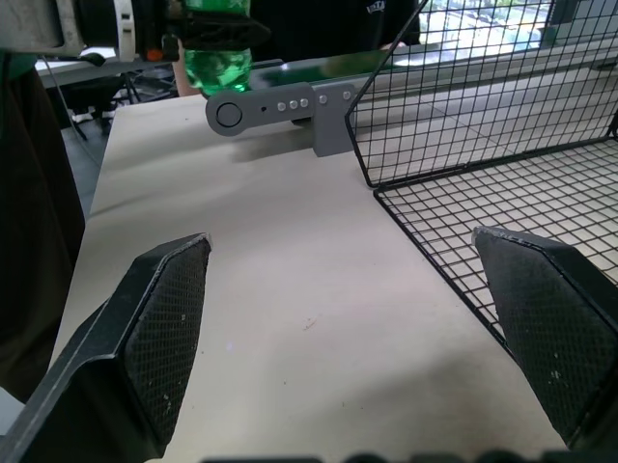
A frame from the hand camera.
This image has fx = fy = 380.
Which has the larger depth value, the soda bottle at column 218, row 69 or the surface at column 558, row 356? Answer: The soda bottle at column 218, row 69 is farther.
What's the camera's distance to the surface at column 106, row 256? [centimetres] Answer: 28.2 cm, roughly.
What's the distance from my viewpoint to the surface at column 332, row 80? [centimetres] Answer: Maybe 35.4 cm.
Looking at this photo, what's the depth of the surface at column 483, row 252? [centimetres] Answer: I'd say 9.8 cm.
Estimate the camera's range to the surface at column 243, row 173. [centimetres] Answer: Its depth is about 37.3 cm.
